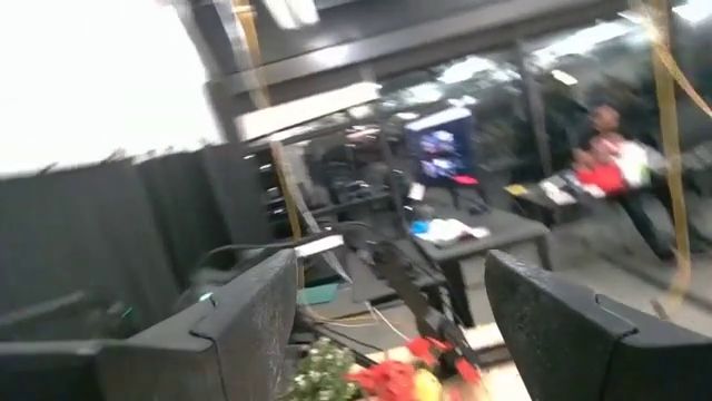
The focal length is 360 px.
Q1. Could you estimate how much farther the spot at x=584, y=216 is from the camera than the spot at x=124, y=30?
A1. about 101cm

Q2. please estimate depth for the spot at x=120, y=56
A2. about 281cm

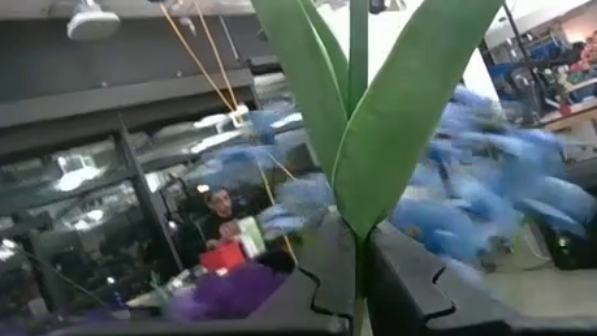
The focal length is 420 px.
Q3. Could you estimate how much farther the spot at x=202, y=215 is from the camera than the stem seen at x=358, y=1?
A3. about 383cm

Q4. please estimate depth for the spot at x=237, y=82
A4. about 439cm

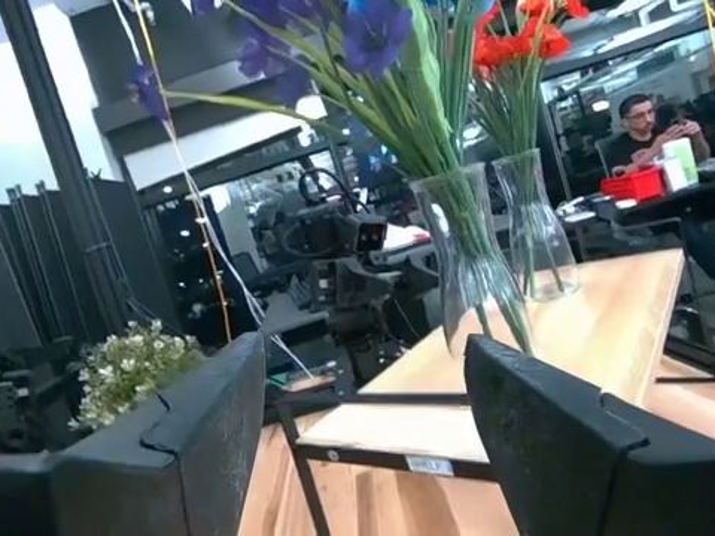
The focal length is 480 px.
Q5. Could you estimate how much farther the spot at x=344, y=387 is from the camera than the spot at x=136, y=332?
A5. about 11cm

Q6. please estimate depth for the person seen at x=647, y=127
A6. about 312cm

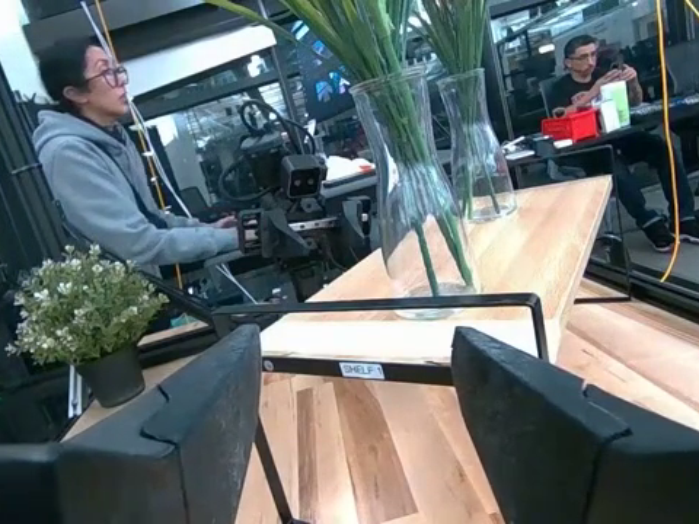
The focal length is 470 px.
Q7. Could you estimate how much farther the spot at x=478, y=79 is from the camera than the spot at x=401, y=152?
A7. about 18cm

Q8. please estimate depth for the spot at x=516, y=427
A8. about 8cm

